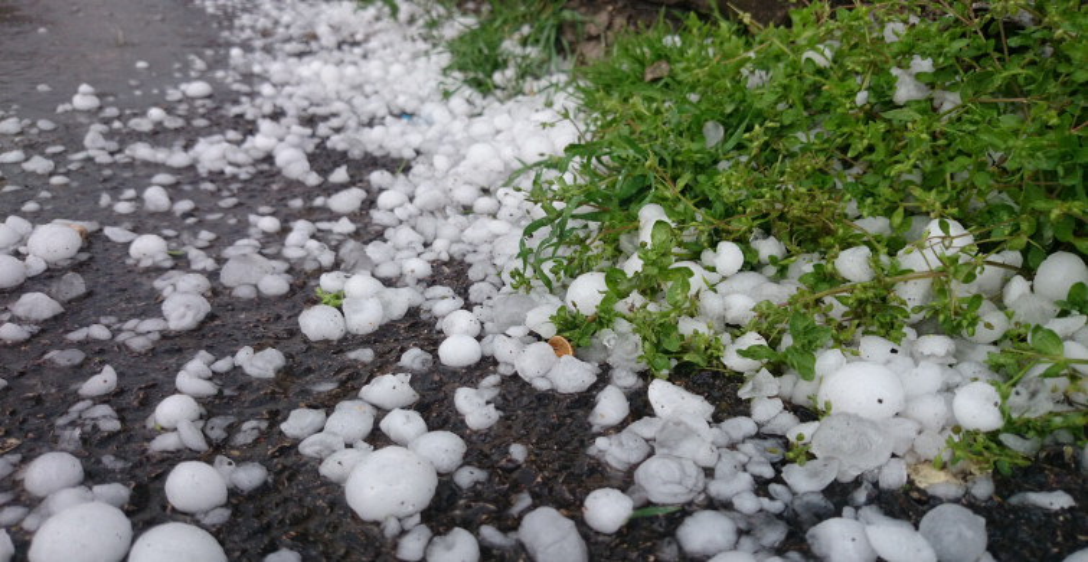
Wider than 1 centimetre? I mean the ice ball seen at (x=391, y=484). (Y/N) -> Y
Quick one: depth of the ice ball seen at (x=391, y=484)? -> 26.9 centimetres
